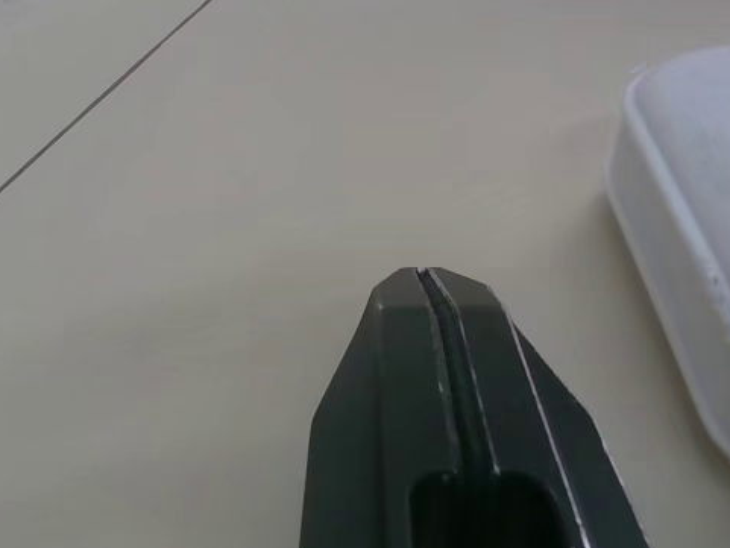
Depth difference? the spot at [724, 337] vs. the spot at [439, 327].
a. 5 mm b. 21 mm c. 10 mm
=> b.
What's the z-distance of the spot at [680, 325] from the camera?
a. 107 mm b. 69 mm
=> a.
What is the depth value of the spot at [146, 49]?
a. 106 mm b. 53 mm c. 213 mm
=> c.
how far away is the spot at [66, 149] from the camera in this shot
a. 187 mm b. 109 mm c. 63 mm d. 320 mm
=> a.
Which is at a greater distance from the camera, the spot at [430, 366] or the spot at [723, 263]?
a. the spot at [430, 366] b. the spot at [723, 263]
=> b.
